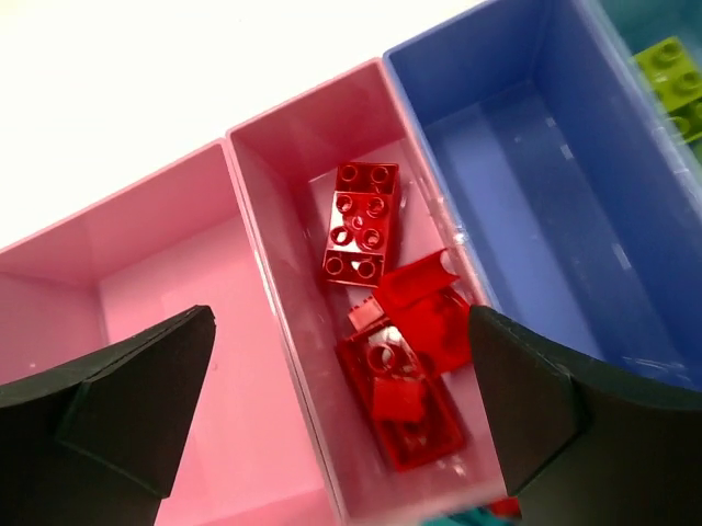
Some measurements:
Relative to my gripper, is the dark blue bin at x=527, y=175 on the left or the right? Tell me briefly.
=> Right!
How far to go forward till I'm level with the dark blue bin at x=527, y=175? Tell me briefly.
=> 9.1 centimeters from the fingertips.
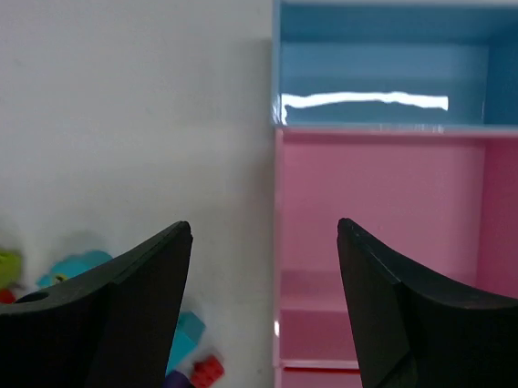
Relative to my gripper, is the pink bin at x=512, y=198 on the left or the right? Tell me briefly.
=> Right!
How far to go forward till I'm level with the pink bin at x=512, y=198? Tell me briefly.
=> 7.0 centimeters from the fingertips.
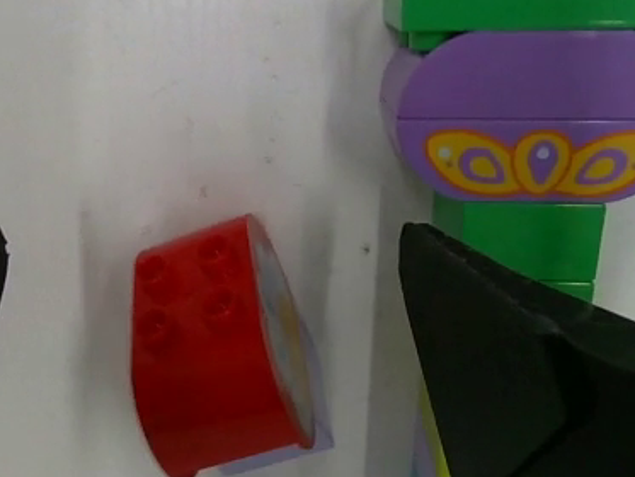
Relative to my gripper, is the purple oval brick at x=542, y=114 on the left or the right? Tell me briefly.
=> Right!
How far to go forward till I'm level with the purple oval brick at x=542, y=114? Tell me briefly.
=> 1.7 centimeters from the fingertips.
